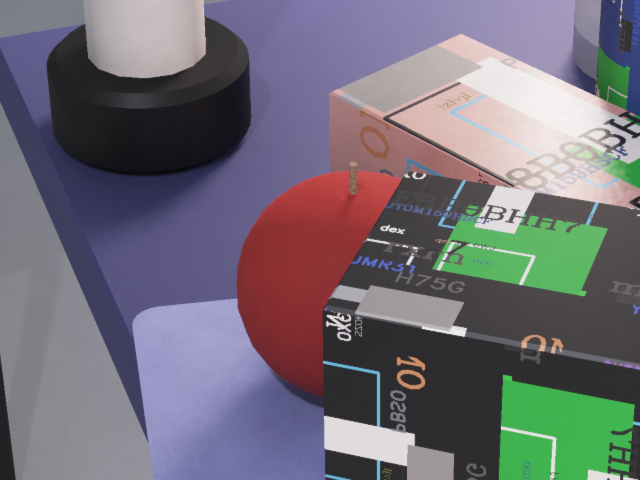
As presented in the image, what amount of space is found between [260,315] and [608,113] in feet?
0.446

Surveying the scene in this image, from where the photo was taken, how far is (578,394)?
407 mm

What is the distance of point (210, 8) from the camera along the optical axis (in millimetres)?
883

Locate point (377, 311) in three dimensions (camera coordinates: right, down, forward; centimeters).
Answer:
(1.2, 1.5, 41.6)

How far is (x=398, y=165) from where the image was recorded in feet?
2.176

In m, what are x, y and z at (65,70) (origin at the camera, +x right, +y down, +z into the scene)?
(-0.095, -0.064, 0.763)

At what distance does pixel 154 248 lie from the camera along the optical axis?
0.723 metres

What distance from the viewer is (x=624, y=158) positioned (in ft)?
2.089

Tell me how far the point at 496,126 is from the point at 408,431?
243 mm

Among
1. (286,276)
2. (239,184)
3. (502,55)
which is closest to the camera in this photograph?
(286,276)

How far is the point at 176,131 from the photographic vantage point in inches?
29.64

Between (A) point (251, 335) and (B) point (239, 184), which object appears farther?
(B) point (239, 184)

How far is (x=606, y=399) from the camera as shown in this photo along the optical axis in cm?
40.6

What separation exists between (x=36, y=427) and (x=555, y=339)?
1.794 meters

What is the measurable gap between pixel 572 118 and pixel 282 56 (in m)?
0.213

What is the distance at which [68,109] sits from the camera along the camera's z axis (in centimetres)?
75.9

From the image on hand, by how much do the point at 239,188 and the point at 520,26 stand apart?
0.173 metres

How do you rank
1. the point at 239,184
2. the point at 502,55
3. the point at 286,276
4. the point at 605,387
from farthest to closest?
the point at 239,184
the point at 502,55
the point at 286,276
the point at 605,387

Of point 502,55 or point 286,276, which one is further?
point 502,55

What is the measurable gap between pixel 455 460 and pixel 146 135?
13.69 inches

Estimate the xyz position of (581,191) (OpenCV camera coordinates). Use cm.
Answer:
(8.0, -1.5, 62.1)

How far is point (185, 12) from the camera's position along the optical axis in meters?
0.750
